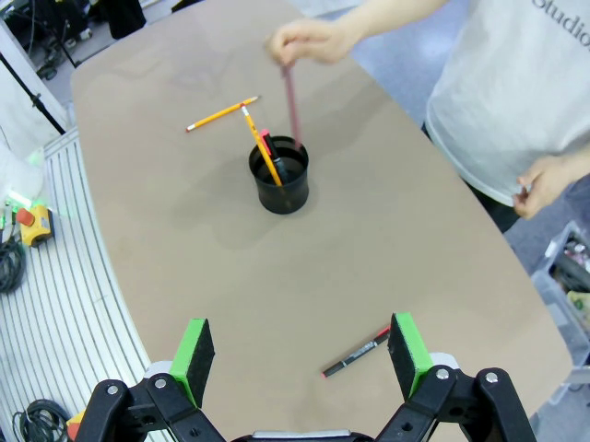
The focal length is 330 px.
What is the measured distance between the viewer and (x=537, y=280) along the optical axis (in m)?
1.236

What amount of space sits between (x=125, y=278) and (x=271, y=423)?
0.324 metres

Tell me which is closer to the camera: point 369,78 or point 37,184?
point 369,78

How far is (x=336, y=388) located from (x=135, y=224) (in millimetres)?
418

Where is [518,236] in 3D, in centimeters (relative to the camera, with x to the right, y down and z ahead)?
(116.6, 3.1, 147.8)

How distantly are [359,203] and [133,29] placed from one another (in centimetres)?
188.1

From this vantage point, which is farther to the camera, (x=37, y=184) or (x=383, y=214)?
(x=37, y=184)

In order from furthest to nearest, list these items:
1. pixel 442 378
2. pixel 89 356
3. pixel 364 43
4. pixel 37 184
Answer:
1. pixel 364 43
2. pixel 37 184
3. pixel 89 356
4. pixel 442 378

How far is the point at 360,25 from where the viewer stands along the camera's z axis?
43.0cm

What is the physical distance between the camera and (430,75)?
6.147 feet

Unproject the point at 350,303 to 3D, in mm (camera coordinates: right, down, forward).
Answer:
(81, 107, 479)

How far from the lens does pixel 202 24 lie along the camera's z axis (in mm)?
715

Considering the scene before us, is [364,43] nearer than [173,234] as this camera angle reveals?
No

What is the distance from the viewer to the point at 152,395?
8.6 centimetres

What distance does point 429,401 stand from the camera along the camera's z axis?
81 millimetres

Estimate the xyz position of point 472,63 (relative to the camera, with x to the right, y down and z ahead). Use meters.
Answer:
(0.321, -0.303, 0.493)

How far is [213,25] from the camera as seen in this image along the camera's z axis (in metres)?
0.711

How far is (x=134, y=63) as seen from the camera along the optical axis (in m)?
0.679

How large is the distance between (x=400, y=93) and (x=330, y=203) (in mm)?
1601

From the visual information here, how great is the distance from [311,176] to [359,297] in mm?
214

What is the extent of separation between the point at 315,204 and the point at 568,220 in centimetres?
183.1

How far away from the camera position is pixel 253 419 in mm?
425

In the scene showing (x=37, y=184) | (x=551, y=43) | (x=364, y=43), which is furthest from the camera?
(x=364, y=43)
